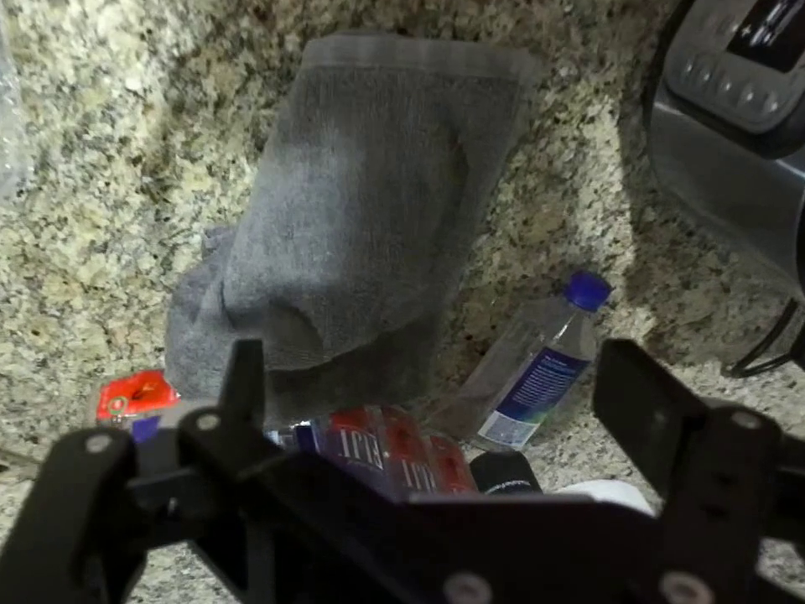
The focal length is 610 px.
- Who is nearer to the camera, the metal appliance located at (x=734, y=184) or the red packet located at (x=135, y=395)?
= metal appliance
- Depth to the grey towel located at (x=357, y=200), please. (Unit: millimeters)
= 397
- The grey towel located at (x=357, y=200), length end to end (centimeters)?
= 28.4
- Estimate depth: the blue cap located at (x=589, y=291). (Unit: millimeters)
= 481
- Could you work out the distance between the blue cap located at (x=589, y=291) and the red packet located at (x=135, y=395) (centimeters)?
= 36.8
